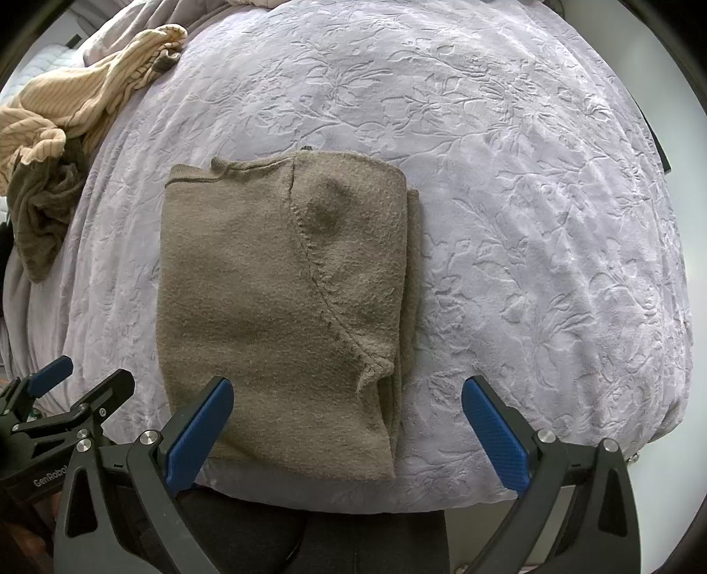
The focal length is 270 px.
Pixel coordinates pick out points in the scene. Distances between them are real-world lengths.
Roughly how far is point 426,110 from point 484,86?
0.099m

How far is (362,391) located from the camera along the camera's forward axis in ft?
0.624

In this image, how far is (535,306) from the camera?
0.193 meters

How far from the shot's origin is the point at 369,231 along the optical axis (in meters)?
0.195

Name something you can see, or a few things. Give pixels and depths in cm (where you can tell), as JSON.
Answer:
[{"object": "beige striped garment", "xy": [79, 102]}, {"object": "small brown knit sweater", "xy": [283, 291], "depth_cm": 20.0}, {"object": "lilac embossed bedspread", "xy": [507, 198], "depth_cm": 20.3}]

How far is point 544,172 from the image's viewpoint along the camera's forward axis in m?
0.201

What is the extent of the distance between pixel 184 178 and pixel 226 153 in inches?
2.30

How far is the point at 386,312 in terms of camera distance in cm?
19.0

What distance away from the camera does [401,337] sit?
20.5cm

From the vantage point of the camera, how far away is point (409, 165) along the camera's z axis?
0.224m

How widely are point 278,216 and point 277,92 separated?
19.3cm

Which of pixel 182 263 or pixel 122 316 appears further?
pixel 122 316

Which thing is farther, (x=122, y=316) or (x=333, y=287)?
(x=122, y=316)

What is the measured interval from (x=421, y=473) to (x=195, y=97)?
1.868ft

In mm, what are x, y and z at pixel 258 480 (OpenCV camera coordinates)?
(-93, 187, 224)

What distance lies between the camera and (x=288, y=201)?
207 millimetres

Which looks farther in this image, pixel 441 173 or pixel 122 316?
pixel 122 316

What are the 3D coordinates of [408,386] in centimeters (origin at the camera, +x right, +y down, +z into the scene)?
(4.8, 6.8, 20.3)
